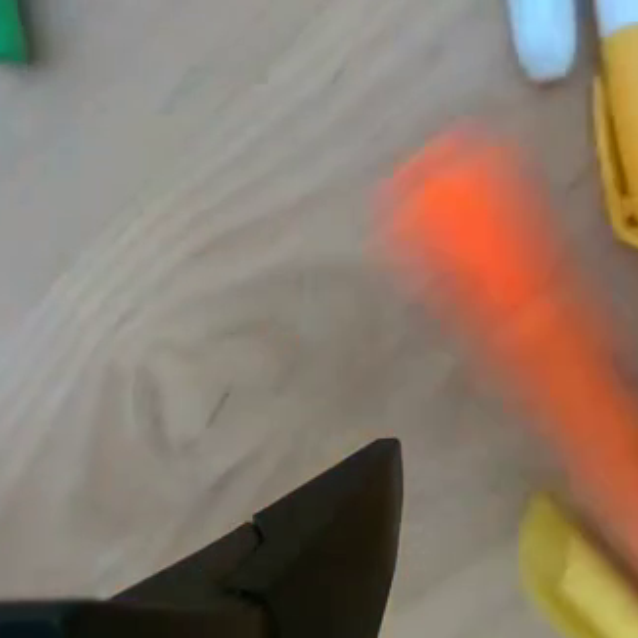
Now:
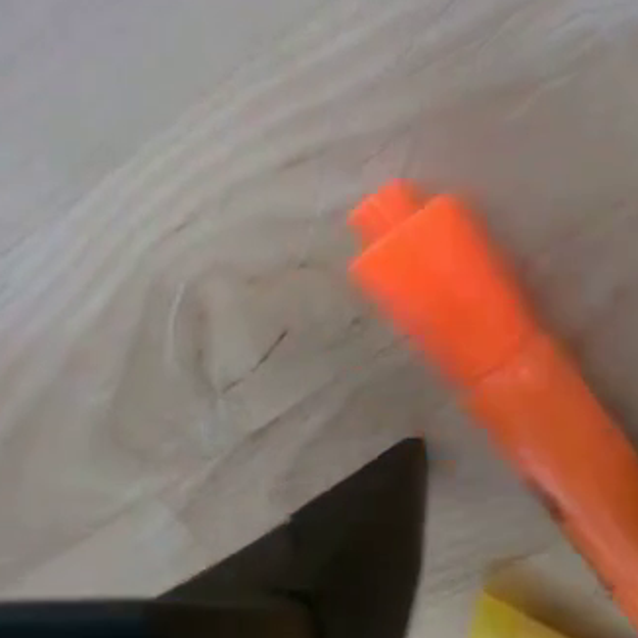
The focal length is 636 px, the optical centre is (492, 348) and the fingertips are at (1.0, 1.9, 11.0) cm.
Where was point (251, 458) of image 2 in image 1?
[215, 508]
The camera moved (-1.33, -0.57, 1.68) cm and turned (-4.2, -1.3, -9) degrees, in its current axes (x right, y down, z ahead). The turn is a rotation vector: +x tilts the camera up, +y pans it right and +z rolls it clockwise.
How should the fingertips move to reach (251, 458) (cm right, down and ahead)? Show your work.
Same point in image 1: (215, 508)
Lens distortion: small
Without the rotation = (215, 508) rotated by (4.2, 1.3, 9) degrees = (218, 415)
Disparity in y = 415 − 458 = -43 px
Pixels from centre = 415 − 348 = 67 px
Depth = (focal length × move down − pixels from centre × move ahead) ÷ disparity = (636 × (-0.57) − 67 × 1.68) ÷ (-43) = (-362.52 − 112.56) ÷ (-43) = -475.08 ÷ (-43) = 11.0 cm
Right of the camera = (x − centre x) × depth ÷ focal length = (251 − 492) × 11.0 ÷ 636 = -4.2 cm
Down from the camera = (y − centre y) × depth ÷ focal length = (458 − 348) × 11.0 ÷ 636 = 1.9 cm
Offset = (right, down, depth) − fingertips = (-4.2, 1.9, 11.0) − (1.0, 1.9, 11.0) = (-5.2, 0.0, 0.0) cm
Between the fingers? no
